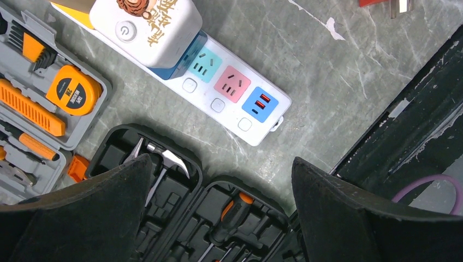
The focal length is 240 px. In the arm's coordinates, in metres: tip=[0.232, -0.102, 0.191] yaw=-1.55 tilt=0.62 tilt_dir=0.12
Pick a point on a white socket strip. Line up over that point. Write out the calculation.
White socket strip: pixel (196, 91)
Spot straight below the gripper: (234, 114)
Offset right in the picture ≈ -0.047 m
Offset up in the picture ≈ 0.027 m
Picture right, in the arm's axes = (cos(yaw), sin(yaw)) = (cos(-1.55), sin(-1.55)) = (0.021, -1.000)
Picture up, in the arm's axes = (-sin(yaw), cos(yaw)) = (1.000, 0.021)
Move = offset right · picture right + offset up · picture up = -0.047 · (0.021, -1.000) + 0.027 · (1.000, 0.021) = (0.026, 0.048) m
Target = tip + move = (0.232, -0.102) + (0.026, 0.048) = (0.258, -0.054) m
Length of the move = √(0.026² + 0.048²) = 0.055 m
Lined up before the move (within 0.02 m)? 0.055 ≥ 0.02, so no
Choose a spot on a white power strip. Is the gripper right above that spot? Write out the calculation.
White power strip: pixel (251, 117)
Spot straight below the gripper: (234, 114)
Offset right in the picture ≈ 0.021 m
Offset up in the picture ≈ -0.003 m
Picture right, in the arm's axes = (cos(yaw), sin(yaw)) = (cos(-1.55), sin(-1.55)) = (0.021, -1.000)
Picture up, in the arm's axes = (-sin(yaw), cos(yaw)) = (1.000, 0.021)
Move = offset right · picture right + offset up · picture up = 0.021 · (0.021, -1.000) + (-0.003) · (1.000, 0.021) = (-0.003, -0.021) m
Target = tip + move = (0.232, -0.102) + (-0.003, -0.021) = (0.229, -0.123) m
Length of the move = √((-0.003)² + (-0.021)²) = 0.021 m
Lined up (within 0.02 m)? 0.021 ≥ 0.02, so no
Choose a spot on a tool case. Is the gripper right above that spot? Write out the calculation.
Tool case: pixel (24, 73)
Spot straight below the gripper: (234, 114)
Offset right in the picture ≈ -0.280 m
Offset up in the picture ≈ 0.046 m
Picture right, in the arm's axes = (cos(yaw), sin(yaw)) = (cos(-1.55), sin(-1.55)) = (0.021, -1.000)
Picture up, in the arm's axes = (-sin(yaw), cos(yaw)) = (1.000, 0.021)
Move = offset right · picture right + offset up · picture up = -0.280 · (0.021, -1.000) + 0.046 · (1.000, 0.021) = (0.040, 0.281) m
Target = tip + move = (0.232, -0.102) + (0.040, 0.281) = (0.272, 0.179) m
Length of the move = √(0.040² + 0.281²) = 0.284 m
Lined up (within 0.02 m)? 0.284 ≥ 0.02, so no
